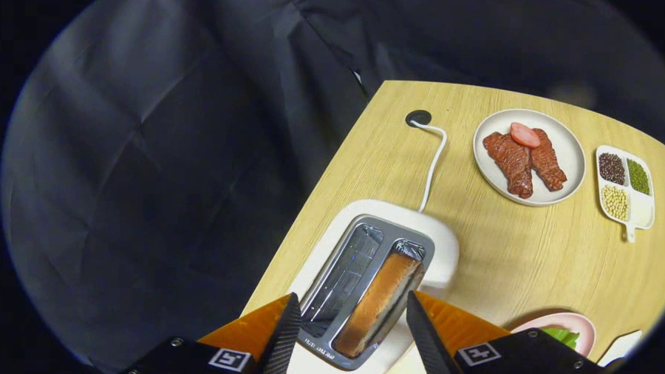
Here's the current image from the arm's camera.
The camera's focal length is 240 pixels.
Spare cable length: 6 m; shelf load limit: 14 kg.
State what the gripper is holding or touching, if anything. The gripper's jaws are open on either side of the bread, and it doesn't appear to be holding anything.
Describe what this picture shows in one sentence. A gripper is positioned over a toaster with bread in one slot, on a wooden table that also holds plates of food and a divided dish of beans or grains.
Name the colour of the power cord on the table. White
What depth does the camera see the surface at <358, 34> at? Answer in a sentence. Along the camera's viewing axis, the surface at <358, 34> is 0.701 meters out.
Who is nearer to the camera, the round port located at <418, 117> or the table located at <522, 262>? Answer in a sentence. Of the round port located at <418, 117> and the table located at <522, 262>, the camera is closer to the table.
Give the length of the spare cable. The spare cable is 6 m long.
